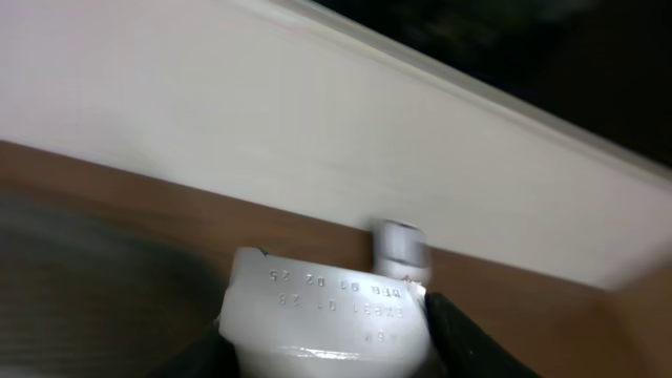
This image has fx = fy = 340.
> Can you tell if the surface at (362, 222) is more than 900mm away from the camera? Return a boolean.
false
> For this image, determine the depth of the surface at (384, 207). Measure in mm.
715mm
> What distance is the surface at (211, 114) from the camera at? Measure in mm.
539mm
> Please tell me the depth of the surface at (185, 293) as seen from the camera. Measure in mm.
504mm
> Can you see whether the surface at (384, 266) or the surface at (135, 111) is farther from the camera?
the surface at (384, 266)
> Give me the depth of the surface at (511, 108). Measure in mm.
597mm
> Kindly provide the distance between the surface at (135, 111) and the surface at (384, 266). Measure in mm.
492mm
